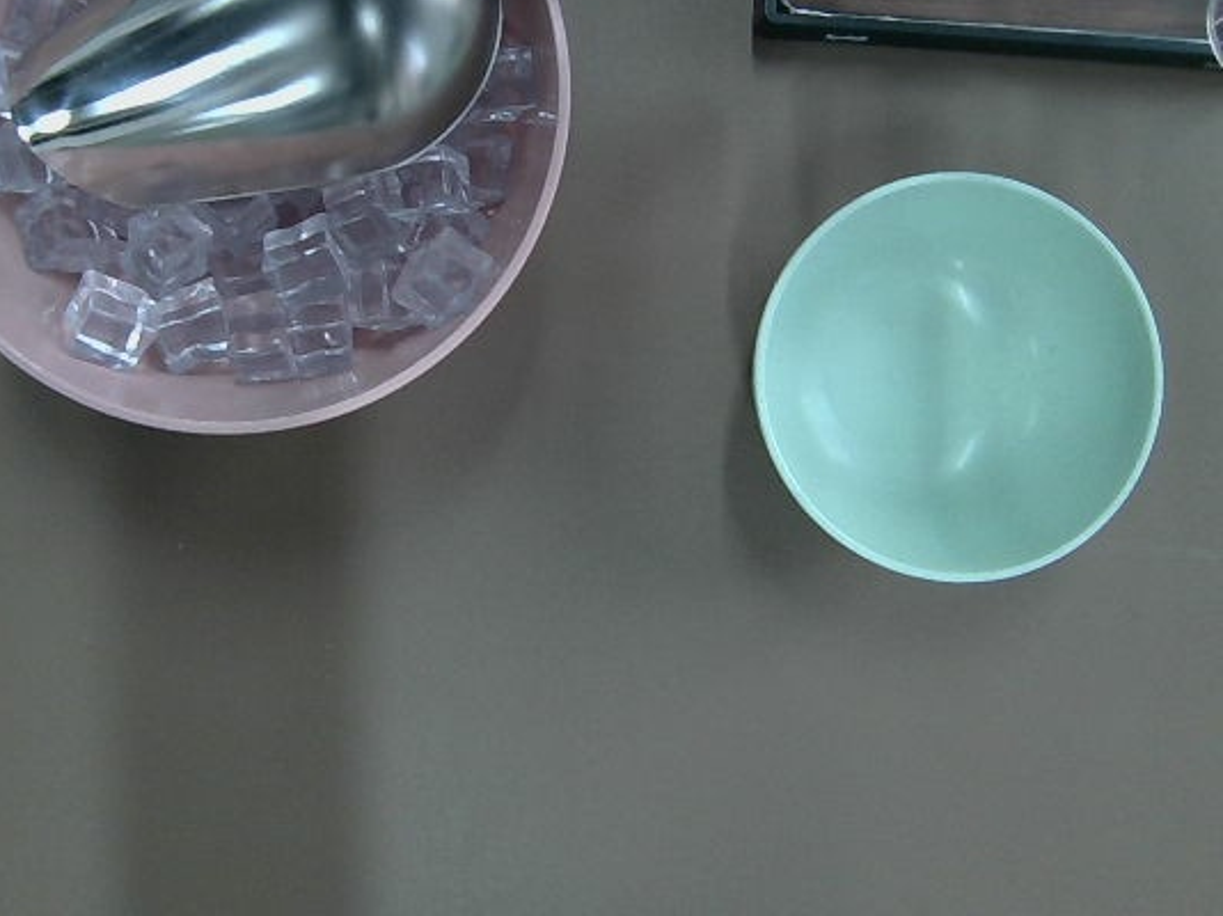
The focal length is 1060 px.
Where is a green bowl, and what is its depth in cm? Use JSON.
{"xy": [960, 349], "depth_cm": 39.7}
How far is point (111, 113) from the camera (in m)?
0.303
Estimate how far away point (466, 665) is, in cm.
39.9
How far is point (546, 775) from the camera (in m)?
0.398
